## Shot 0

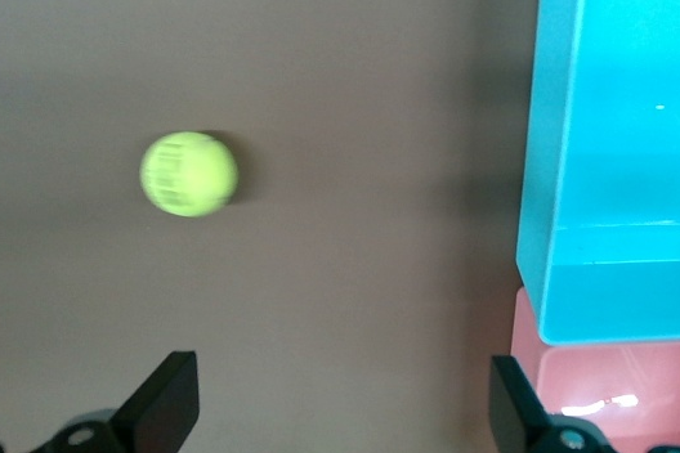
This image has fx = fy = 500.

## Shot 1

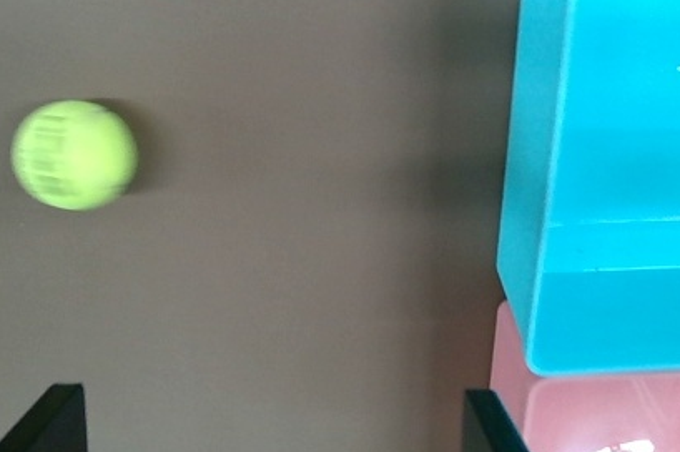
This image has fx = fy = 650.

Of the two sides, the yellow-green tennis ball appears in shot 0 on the left.
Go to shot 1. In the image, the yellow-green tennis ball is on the left.
